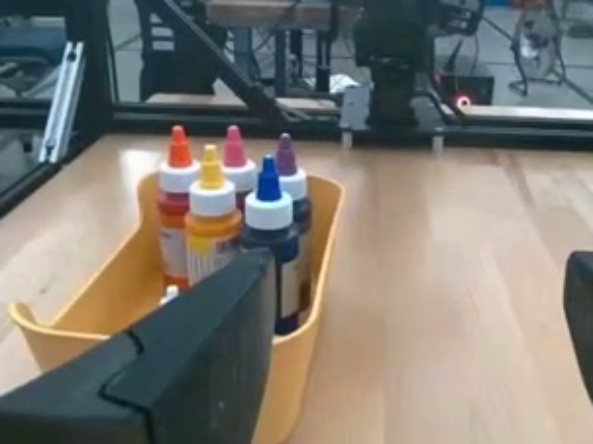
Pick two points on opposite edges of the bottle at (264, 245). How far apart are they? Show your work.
Physical span: about 3.1 cm
Endpoints: (242, 246), (297, 244)
Span in pixels = sqrt((297 - 242)^2 + (246 - 244)^2) = 55 px
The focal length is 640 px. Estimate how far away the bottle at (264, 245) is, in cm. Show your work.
Depth = focal length * physical span / span in pixels = 640 * 3.1 / 55 = 36.1 cm
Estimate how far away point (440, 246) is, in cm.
53.5
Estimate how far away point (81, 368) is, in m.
0.07
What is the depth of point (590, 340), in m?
0.10
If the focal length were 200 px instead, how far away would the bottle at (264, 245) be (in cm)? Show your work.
Depth = focal length * physical span / span in pixels = 200 * 3.1 / 55 = 11.3 cm
